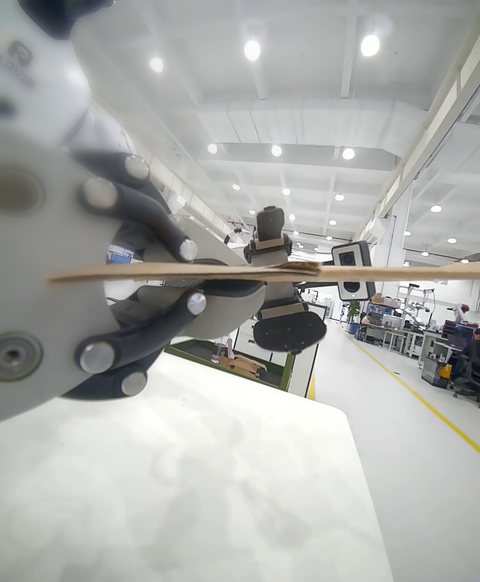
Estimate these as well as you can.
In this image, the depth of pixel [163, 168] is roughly 228.6 in.
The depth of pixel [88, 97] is 15.2 in.
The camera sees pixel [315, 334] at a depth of 6.1 in.
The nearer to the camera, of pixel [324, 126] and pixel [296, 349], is pixel [296, 349].
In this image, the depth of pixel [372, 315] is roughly 218.2 in.
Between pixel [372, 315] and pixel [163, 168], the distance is 269.9 in.
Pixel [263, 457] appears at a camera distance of 12.7 in.
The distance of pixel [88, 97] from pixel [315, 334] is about 23.5 in.
